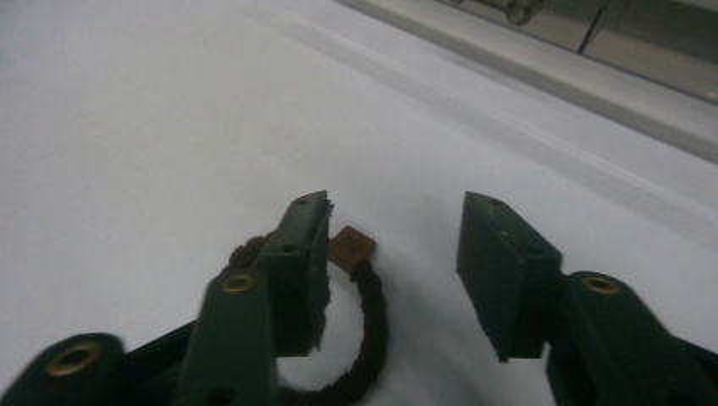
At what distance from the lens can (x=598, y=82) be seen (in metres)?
0.171

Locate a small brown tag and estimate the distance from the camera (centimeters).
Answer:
[353, 247], 13.4 centimeters

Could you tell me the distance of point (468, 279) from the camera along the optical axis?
97 millimetres

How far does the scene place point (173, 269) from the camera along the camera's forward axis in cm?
14.0

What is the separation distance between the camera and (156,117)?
0.598 ft

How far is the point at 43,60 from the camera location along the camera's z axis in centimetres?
21.4

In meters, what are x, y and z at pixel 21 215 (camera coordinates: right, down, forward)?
(-0.146, 0.005, 0.158)

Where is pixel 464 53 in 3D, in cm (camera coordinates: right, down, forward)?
(5.5, -7.8, 18.8)

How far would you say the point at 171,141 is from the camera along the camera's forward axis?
173 millimetres

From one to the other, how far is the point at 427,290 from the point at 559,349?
61 millimetres

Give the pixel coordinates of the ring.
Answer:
(356, 337)

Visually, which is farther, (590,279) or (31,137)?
(31,137)

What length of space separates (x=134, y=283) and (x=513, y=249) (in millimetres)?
135

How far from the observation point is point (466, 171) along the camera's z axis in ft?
0.499

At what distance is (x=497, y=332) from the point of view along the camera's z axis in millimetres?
82

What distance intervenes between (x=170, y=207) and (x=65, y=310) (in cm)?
5.2

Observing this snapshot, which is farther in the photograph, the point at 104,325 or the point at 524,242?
the point at 104,325

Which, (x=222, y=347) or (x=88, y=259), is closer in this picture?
(x=222, y=347)

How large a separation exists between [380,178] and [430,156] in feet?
0.079
